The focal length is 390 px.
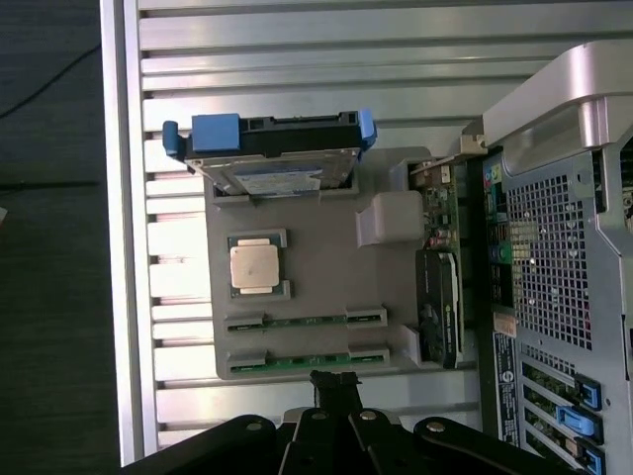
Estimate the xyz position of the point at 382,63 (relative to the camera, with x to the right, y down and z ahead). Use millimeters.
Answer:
(66, -176, 383)

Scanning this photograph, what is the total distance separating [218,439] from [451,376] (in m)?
0.331

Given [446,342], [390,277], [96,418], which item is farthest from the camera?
[96,418]

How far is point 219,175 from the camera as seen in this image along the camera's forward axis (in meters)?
0.258

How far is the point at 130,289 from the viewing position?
1.224ft

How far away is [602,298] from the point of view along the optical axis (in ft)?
0.729

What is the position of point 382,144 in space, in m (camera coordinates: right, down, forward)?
(0.065, -0.094, 0.378)

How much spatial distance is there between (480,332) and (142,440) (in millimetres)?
338

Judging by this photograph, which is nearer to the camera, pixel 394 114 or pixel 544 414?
pixel 544 414

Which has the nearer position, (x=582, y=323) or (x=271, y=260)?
(x=582, y=323)

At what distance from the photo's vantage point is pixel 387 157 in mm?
372

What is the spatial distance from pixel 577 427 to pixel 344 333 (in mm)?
186

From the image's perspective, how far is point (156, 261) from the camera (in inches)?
14.77

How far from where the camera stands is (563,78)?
0.224 metres

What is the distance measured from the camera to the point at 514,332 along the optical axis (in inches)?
12.62

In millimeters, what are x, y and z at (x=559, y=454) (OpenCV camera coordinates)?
(181, 158, 286)

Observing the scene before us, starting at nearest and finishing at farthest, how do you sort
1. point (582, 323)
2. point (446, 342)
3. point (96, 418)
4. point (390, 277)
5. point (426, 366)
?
point (582, 323) → point (446, 342) → point (426, 366) → point (390, 277) → point (96, 418)

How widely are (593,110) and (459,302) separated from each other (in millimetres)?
151

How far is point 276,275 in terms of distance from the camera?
35.2 cm

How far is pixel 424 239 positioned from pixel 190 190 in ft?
0.740

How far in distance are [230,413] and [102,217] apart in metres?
1.072

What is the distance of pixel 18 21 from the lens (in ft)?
4.140

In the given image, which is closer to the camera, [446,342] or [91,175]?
[446,342]
